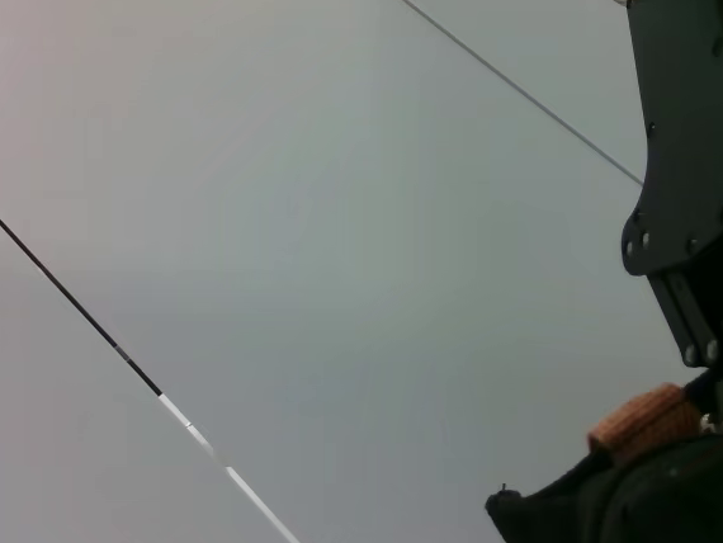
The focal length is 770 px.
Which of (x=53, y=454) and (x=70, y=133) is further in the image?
(x=70, y=133)

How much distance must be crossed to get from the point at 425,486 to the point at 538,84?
341mm

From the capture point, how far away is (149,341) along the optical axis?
1.821 ft

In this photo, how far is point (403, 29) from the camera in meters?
0.66

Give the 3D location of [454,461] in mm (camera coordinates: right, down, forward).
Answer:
(63, 128, 527)

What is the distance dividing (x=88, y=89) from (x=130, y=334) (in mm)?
218

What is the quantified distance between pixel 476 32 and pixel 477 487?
14.90 inches

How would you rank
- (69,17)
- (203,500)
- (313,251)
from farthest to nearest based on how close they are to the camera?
(69,17) → (313,251) → (203,500)

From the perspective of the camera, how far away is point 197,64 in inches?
25.43

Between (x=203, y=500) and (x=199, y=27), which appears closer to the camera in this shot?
(x=203, y=500)

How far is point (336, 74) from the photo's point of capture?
64.5 centimetres

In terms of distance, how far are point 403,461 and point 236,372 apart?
5.20 inches

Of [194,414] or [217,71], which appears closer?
[194,414]

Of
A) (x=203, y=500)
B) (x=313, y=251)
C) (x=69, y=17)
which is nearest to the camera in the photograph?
(x=203, y=500)

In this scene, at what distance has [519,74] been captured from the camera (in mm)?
649

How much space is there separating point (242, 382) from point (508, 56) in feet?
1.15

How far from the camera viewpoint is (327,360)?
1.811ft

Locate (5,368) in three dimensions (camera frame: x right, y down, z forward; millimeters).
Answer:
(-251, 69, 547)

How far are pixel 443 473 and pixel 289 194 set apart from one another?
23.9cm

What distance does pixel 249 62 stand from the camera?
25.49 inches

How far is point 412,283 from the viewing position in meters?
0.58

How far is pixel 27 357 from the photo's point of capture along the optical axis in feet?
1.80

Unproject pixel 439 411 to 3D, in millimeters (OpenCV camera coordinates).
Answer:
(54, 98, 539)
